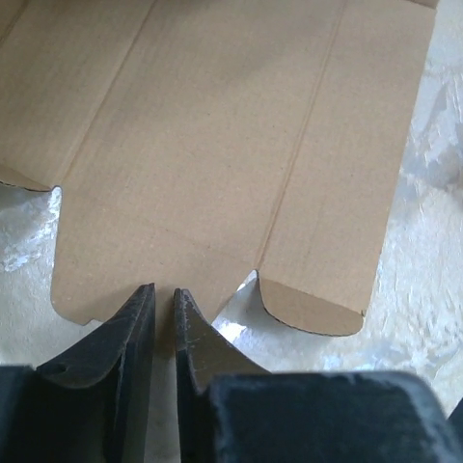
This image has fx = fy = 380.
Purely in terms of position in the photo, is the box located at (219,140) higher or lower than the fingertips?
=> higher
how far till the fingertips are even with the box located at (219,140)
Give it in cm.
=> 6.6 centimeters
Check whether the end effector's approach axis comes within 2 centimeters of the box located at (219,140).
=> no
